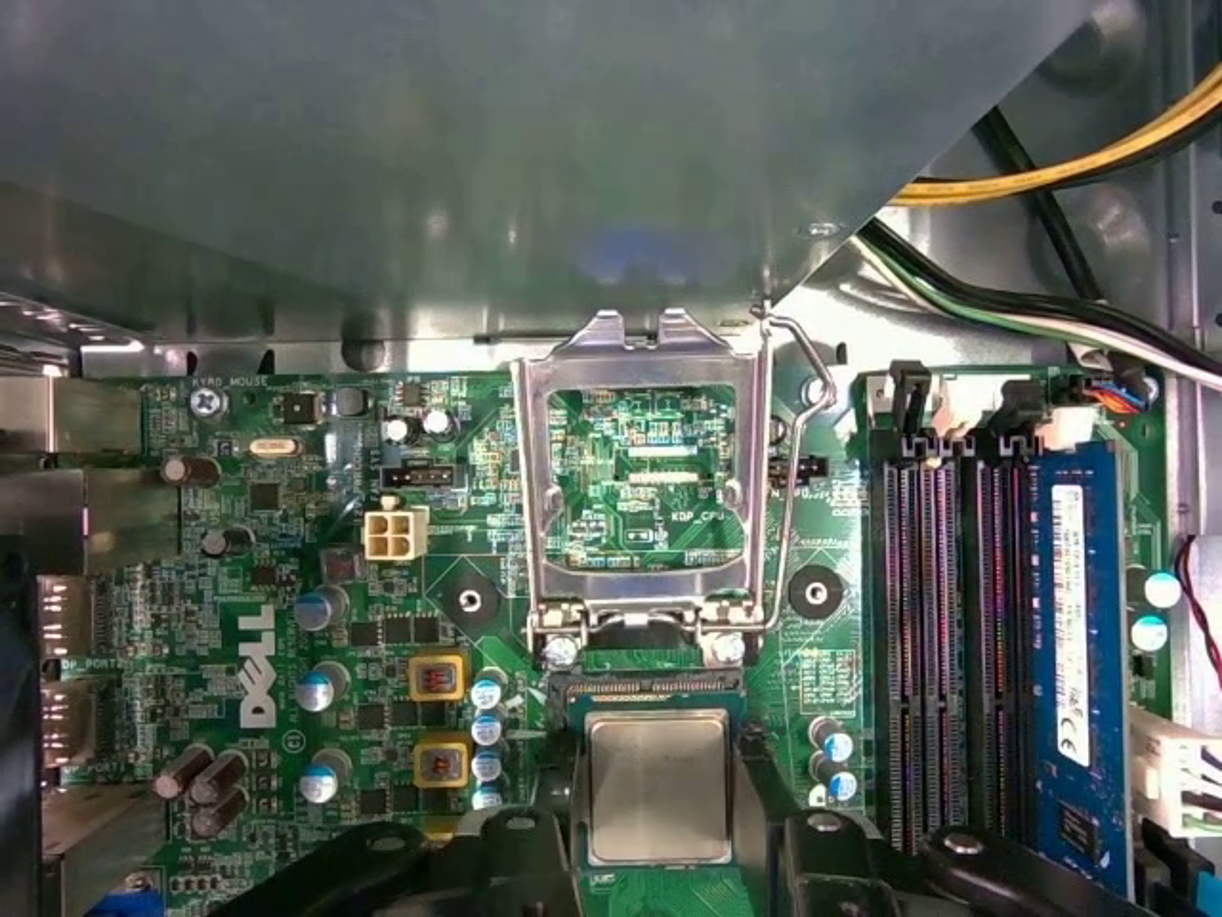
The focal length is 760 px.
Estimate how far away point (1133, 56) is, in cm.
18.1
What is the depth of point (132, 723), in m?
0.162
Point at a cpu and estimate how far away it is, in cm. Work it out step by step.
Position in the image: (657, 772)
Endpoints: (655, 709), (655, 866)
Span in the image = 866 - 709 = 157 px
Physical span ≈ 3.3 cm
Distance = focal length × physical span / span in the image = 760 × 3.3 / 157 = 16.0 cm
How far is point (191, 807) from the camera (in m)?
0.161
